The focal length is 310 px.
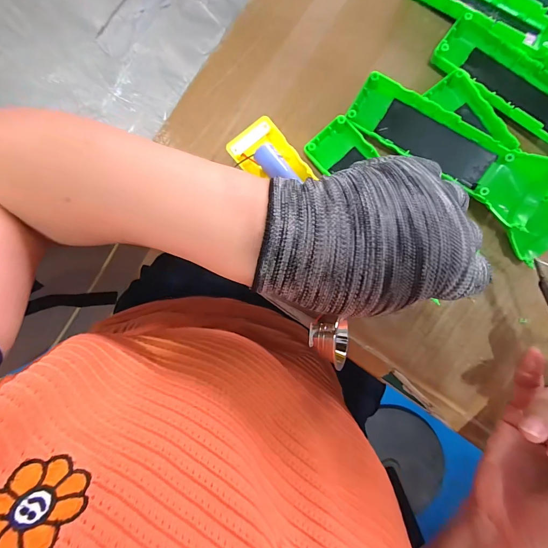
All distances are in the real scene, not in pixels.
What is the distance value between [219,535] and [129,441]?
0.203 ft

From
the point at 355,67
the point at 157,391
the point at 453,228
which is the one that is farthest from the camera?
the point at 355,67

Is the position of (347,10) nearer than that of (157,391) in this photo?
No

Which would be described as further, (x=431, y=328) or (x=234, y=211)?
(x=431, y=328)

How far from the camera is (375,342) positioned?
0.267 meters

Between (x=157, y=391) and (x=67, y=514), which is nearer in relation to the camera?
(x=67, y=514)

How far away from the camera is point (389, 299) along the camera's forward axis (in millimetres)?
148

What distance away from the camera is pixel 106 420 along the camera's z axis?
16.9 centimetres

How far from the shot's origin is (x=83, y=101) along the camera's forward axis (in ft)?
0.912

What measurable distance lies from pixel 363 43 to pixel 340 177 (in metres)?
0.169

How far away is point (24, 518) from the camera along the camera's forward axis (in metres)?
0.133

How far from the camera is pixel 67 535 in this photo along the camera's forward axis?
0.136 m

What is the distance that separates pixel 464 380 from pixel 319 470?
14.6cm

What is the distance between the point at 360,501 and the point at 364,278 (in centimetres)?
16.4

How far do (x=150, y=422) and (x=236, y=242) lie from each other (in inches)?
4.05

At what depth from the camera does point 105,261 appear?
71.4cm

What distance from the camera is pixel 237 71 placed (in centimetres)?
25.7

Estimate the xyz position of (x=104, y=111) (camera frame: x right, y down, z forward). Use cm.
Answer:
(-14.4, -14.1, 27.6)

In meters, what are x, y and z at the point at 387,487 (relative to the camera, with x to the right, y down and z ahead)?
(0.087, 0.160, 0.241)

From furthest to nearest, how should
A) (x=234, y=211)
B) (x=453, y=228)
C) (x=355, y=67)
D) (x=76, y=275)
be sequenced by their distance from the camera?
(x=76, y=275), (x=355, y=67), (x=234, y=211), (x=453, y=228)

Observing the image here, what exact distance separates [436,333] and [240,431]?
0.177 m

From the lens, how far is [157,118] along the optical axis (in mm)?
271

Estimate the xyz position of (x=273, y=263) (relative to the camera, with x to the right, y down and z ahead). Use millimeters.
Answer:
(1, -6, 159)
